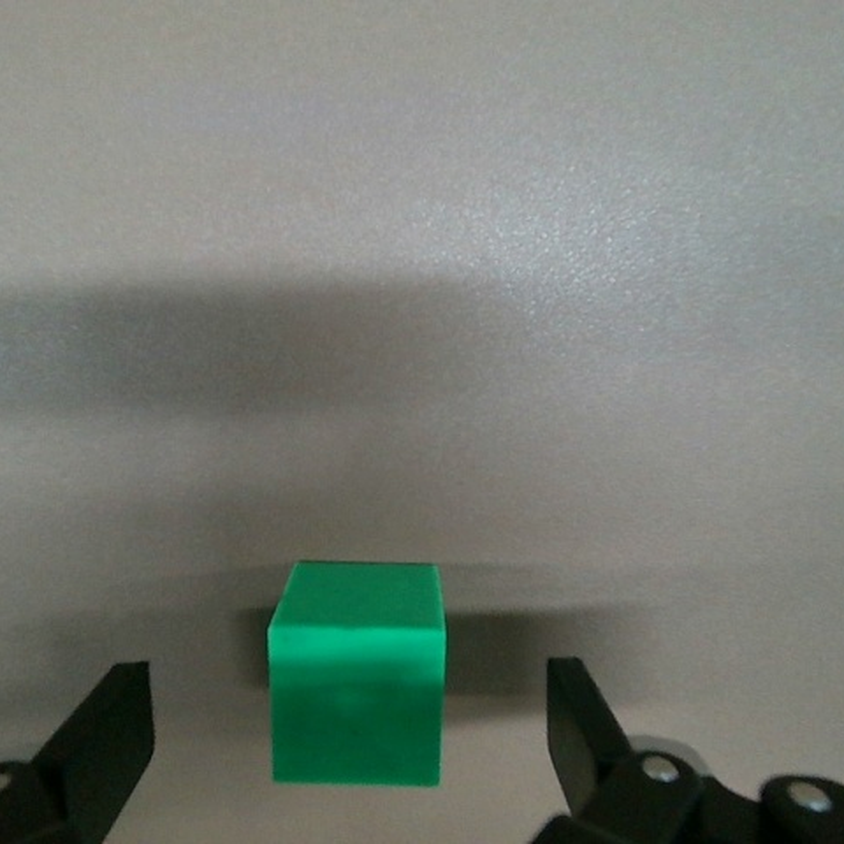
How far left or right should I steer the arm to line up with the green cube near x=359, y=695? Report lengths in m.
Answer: right by 0.004 metres
